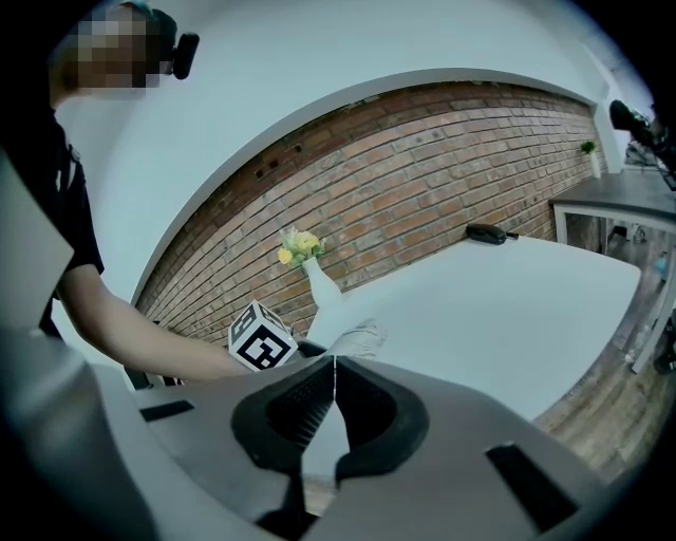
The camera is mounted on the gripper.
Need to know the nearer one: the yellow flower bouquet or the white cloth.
The white cloth is closer.

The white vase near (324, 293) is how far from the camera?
The depth is 56.1cm.

